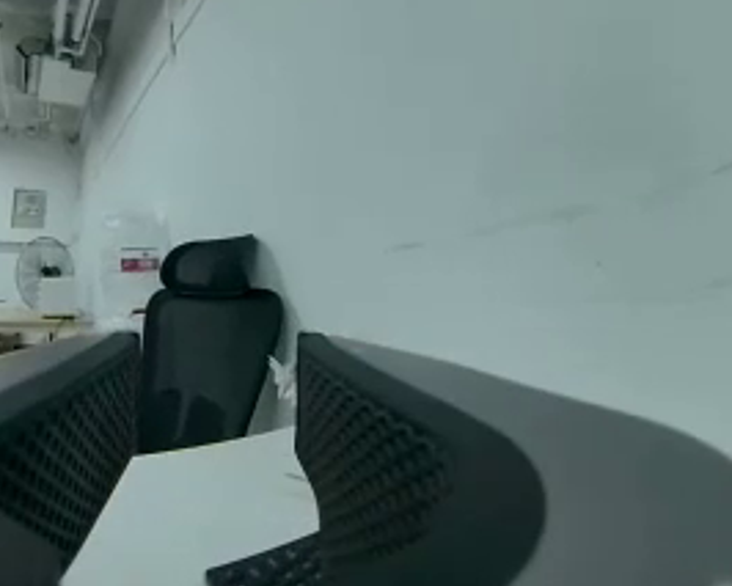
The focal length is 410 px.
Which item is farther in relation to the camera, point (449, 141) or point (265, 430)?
point (265, 430)

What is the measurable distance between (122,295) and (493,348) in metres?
1.478

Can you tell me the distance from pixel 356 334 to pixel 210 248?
535mm

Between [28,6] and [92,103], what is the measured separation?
150.1 centimetres

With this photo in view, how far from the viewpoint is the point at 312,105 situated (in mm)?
878

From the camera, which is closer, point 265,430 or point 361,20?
point 361,20

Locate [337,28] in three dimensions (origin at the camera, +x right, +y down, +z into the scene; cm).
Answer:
(-3.1, -55.4, 78.1)

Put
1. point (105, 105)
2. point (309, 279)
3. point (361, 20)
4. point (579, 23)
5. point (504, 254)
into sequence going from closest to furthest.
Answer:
1. point (579, 23)
2. point (504, 254)
3. point (361, 20)
4. point (309, 279)
5. point (105, 105)

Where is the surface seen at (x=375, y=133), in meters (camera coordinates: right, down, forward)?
(0.029, -0.289, 0.755)

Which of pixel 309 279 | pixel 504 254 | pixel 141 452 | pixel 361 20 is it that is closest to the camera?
pixel 504 254

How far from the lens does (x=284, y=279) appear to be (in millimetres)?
1024

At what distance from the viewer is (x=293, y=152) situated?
3.117ft

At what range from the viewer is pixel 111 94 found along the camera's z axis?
9.098 feet

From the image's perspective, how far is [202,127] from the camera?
1.349 metres

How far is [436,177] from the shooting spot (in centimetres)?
67.9

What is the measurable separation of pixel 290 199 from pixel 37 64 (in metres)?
3.145

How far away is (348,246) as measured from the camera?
2.782 ft

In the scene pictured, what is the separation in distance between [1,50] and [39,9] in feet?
2.751

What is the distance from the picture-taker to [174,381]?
1.099 metres

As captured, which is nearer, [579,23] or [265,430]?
[579,23]

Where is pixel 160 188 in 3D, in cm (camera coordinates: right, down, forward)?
(-94.9, -45.5, 175.5)

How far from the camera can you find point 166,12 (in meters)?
1.588

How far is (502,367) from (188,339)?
81.3 centimetres
